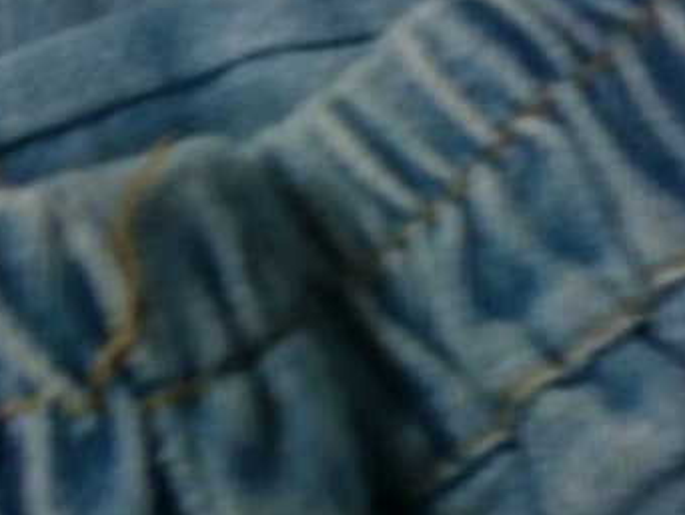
Query: Estimate the true distance between point x=265, y=15 and point x=45, y=137. Tell me briefly.
Result: I get 3.0 centimeters.
Query: Please give distance of point x=377, y=167 from point x=251, y=61. Tell me briefly.
Result: They're about 3.1 centimeters apart.
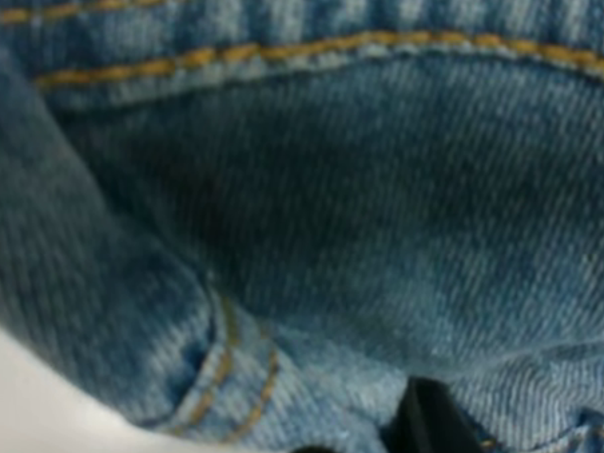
Query: Estimate the true distance between point x=528, y=430 and point x=271, y=177. Tell me briefly.
Result: I get 5.7 centimeters.
Query: Please give distance of point x=3, y=199 from point x=95, y=62. Tell me briefly.
Result: They're about 1.5 centimeters apart.
